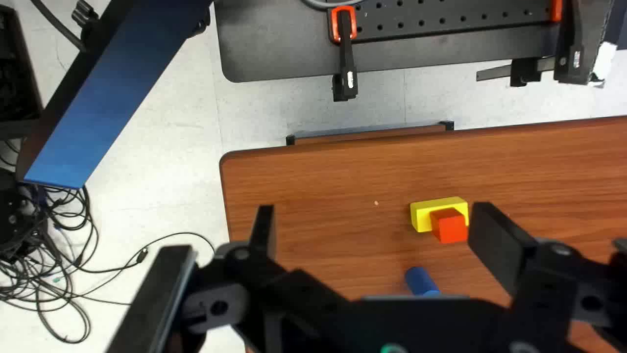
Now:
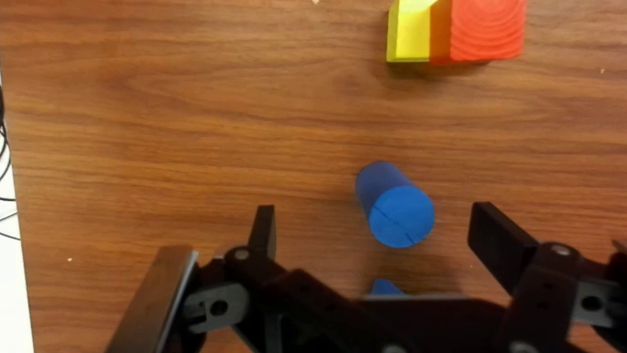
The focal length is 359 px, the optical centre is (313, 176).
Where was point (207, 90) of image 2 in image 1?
[332, 248]
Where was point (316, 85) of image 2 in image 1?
[383, 238]
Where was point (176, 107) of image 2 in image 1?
[318, 257]
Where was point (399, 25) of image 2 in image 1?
[420, 220]
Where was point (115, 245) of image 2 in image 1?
hidden
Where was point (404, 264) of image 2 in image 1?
hidden
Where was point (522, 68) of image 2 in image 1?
hidden
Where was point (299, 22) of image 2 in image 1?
[371, 214]
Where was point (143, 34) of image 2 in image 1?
[300, 228]
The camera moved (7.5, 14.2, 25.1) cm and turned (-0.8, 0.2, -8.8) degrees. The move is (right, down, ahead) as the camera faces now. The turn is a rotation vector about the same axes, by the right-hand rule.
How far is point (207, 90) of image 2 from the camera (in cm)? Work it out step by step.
Match in image 1: (332, 248)
Lens distortion: small
Corrected for the turn = (332, 248) rotated by (0.8, -0.2, 8.8) degrees = (320, 245)
Parallax in y = 245 − 90 = 155 px
Pixels from centre = 245 − 176 = 69 px
Depth = (focal length × move down − pixels from centre × move ahead) ÷ parallax = (359 × 14.2 − 69 × 25.1) ÷ 155 = (5097.8 − 1731.9) ÷ 155 = 3365.9 ÷ 155 = 21.7 cm
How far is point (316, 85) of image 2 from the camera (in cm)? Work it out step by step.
Match in image 1: (383, 238)
Lens distortion: small
Corrected for the turn = (383, 238) rotated by (0.8, -0.2, 8.8) degrees = (372, 243)
Parallax in y = 243 − 85 = 158 px
Pixels from centre = 243 − 176 = 67 px
Depth = (focal length × move down − pixels from centre × move ahead) ÷ parallax = (359 × 14.2 − 67 × 25.1) ÷ 158 = (5097.8 − 1681.7) ÷ 158 = 3416.1 ÷ 158 = 21.6 cm
